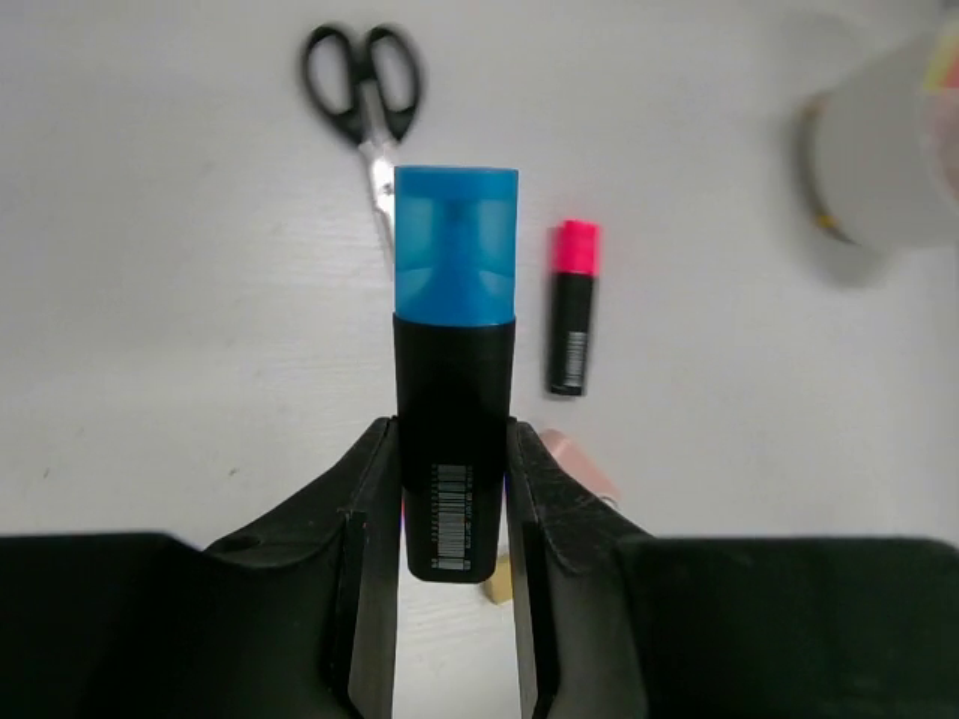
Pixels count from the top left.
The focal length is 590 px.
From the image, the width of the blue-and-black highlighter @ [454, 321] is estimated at 25 mm.
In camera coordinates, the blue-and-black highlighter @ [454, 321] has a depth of 124 mm.
